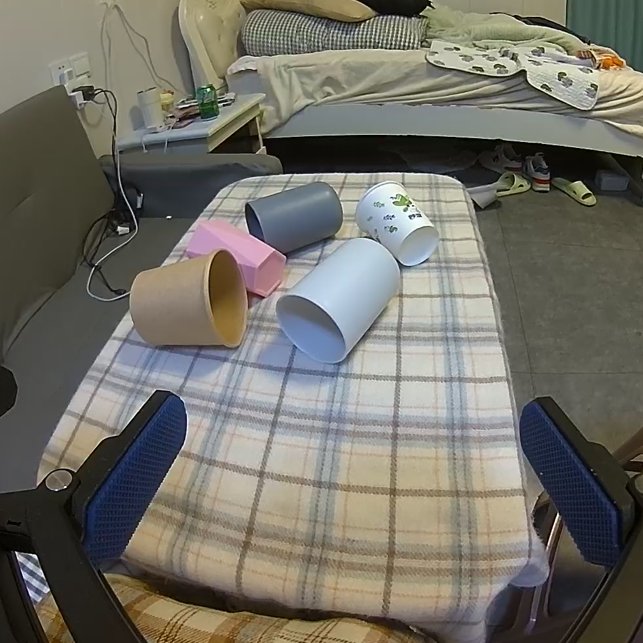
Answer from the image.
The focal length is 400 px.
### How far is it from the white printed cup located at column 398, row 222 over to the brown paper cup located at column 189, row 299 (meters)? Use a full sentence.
A string stretched from the white printed cup located at column 398, row 222 to the brown paper cup located at column 189, row 299 would measure 0.222m.

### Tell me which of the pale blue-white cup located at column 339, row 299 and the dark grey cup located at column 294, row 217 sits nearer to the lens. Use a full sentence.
Of the pale blue-white cup located at column 339, row 299 and the dark grey cup located at column 294, row 217, the shallower in depth is the pale blue-white cup.

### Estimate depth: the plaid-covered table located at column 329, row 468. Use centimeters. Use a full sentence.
The plaid-covered table located at column 329, row 468 has a depth from the camera of 25.9cm.

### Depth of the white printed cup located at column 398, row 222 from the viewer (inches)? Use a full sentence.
The camera sees the white printed cup located at column 398, row 222 at a depth of 16.3in.

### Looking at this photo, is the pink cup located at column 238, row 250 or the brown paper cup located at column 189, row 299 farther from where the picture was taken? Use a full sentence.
From the camera's viewpoint, the farther of the pink cup located at column 238, row 250 and the brown paper cup located at column 189, row 299 is the pink cup.

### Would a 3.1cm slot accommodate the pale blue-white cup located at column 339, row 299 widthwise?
No.

